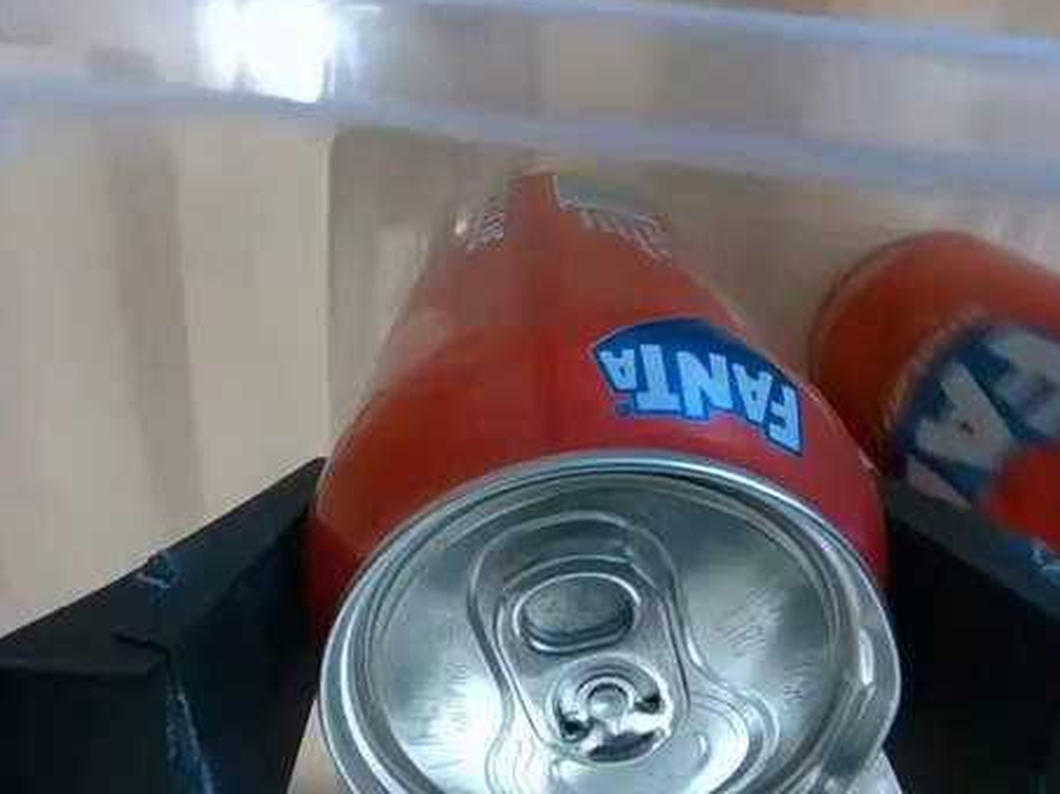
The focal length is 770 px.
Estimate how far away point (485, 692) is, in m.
0.07
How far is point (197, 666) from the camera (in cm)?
6.3
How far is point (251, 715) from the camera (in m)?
0.07
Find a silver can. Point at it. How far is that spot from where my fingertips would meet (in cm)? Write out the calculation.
Where the fingertips would meet: pixel (590, 501), depth ≈ 10.9 cm
Silver can: pixel (611, 633), depth ≈ 7.2 cm
Forward = object depth - fingertip depth = 7.2 - 10.9 = -3.7 cm
Right of the fingertips ≈ -0.1 cm
Down from the fingertips ≈ 0.6 cm
Distance = √(forward² + right² + down²) = √((-3.7)² + (-0.1)² + 0.6²) = 3.7 cm
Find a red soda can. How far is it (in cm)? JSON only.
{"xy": [597, 509], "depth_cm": 6.7}
